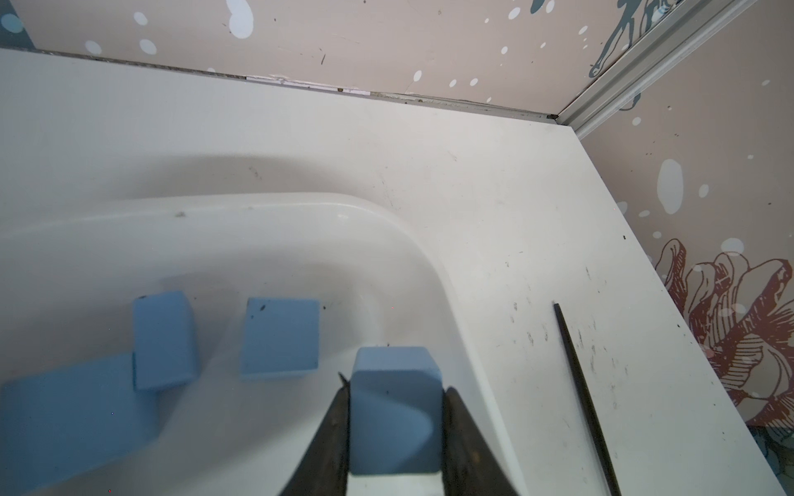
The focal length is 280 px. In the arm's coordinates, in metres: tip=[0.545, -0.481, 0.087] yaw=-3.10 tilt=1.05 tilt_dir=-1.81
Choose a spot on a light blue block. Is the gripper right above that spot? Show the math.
Light blue block: at (395, 381)
Spot straight below the gripper: (395, 399)
Error right in the picture ≈ -0.004 m
Error up in the picture ≈ 0.005 m
Picture right, in the arm's axes = (cos(yaw), sin(yaw)) = (cos(-3.10), sin(-3.10)) = (-0.999, -0.042)
Picture up, in the arm's axes = (-sin(yaw), cos(yaw)) = (0.042, -0.999)
Move = error right × picture right + error up × picture up = -0.004 × (-0.999, -0.042) + 0.005 × (0.042, -0.999) = (0.004, -0.005) m
Target = tip + move = (0.545, -0.481) + (0.004, -0.005) = (0.549, -0.486) m
Distance to move = √(0.004² + (-0.005)²) = 0.006 m
Lined up (within 0.02 m)? 0.006 < 0.02, so yes
